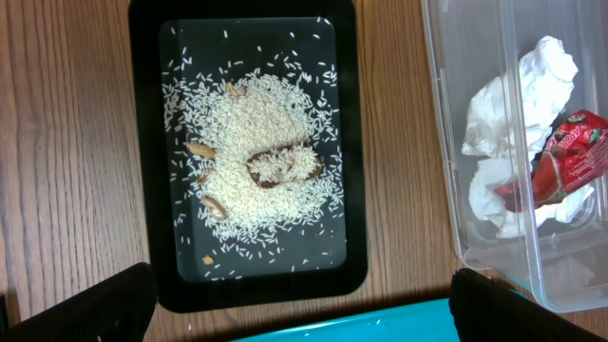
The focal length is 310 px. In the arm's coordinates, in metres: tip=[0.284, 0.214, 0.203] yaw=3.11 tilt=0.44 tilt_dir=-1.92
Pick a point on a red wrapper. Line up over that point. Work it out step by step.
Red wrapper: pixel (573, 164)
Where the gripper would land: (273, 199)
Error right in the image ≈ 0.293 m
Error up in the image ≈ 0.035 m
Image right, in the arm's axes = (cos(yaw), sin(yaw)) = (cos(3.11), sin(3.11)) = (-1.000, 0.032)
Image up, in the arm's axes = (-sin(yaw), cos(yaw)) = (-0.032, -1.000)
Move = error right × image right + error up × image up = 0.293 × (-1.000, 0.032) + 0.035 × (-0.032, -1.000) = (-0.294, -0.026) m
Goal = tip + move = (0.284, 0.214) + (-0.294, -0.026) = (-0.010, 0.188) m
Length of the move = √((-0.294)² + (-0.026)²) = 0.295 m
Lined up to begin with (within 0.02 m)? 0.295 ≥ 0.02, so no
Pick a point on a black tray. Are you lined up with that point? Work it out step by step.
Black tray: pixel (188, 294)
Where the gripper would land: (273, 199)
Error right in the image ≈ -0.080 m
Error up in the image ≈ -0.091 m
Image right, in the arm's axes = (cos(yaw), sin(yaw)) = (cos(3.11), sin(3.11)) = (-1.000, 0.032)
Image up, in the arm's axes = (-sin(yaw), cos(yaw)) = (-0.032, -1.000)
Move = error right × image right + error up × image up = -0.080 × (-1.000, 0.032) + (-0.091) × (-0.032, -1.000) = (0.083, 0.088) m
Goal = tip + move = (0.284, 0.214) + (0.083, 0.088) = (0.367, 0.302) m
Length of the move = √(0.083² + 0.088²) = 0.121 m
Lined up (within 0.02 m)? 0.121 ≥ 0.02, so no
